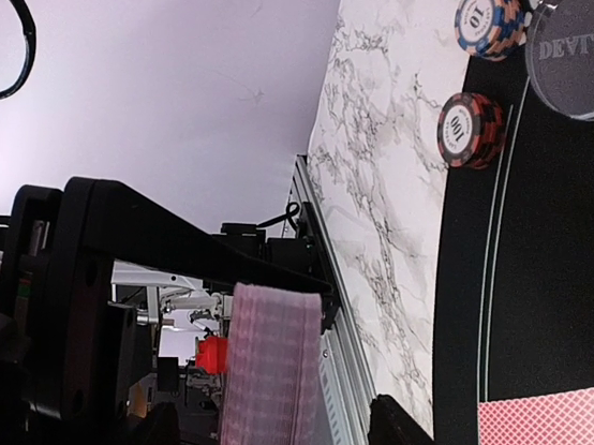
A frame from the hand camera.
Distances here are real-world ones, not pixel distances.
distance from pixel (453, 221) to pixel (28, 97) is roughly 0.652 meters
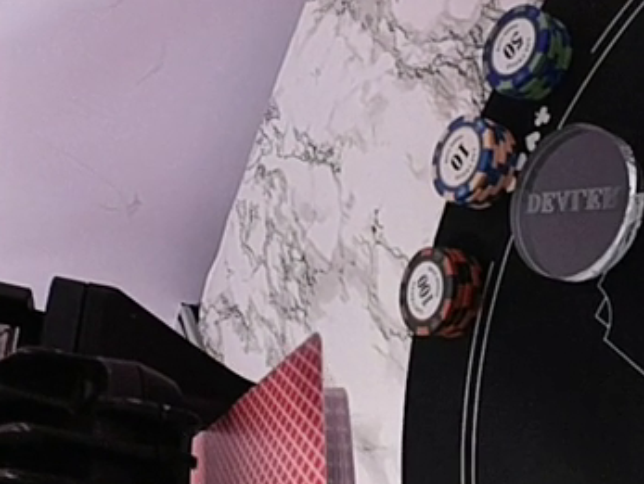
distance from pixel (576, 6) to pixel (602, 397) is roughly 0.165 meters
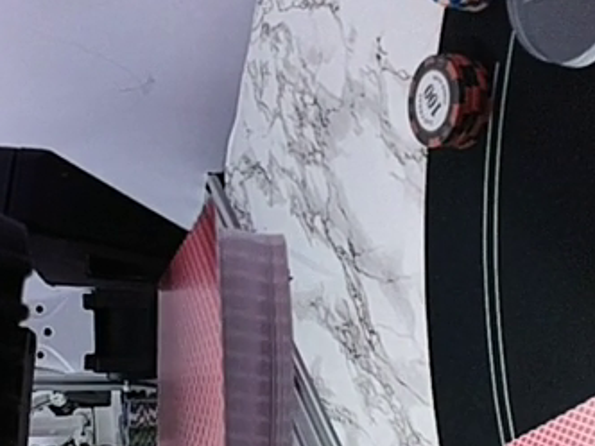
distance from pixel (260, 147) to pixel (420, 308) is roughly 0.271 meters
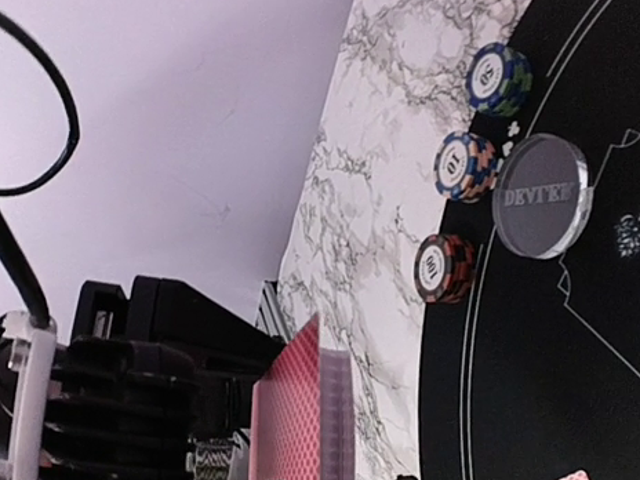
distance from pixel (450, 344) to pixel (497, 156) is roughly 0.113 meters
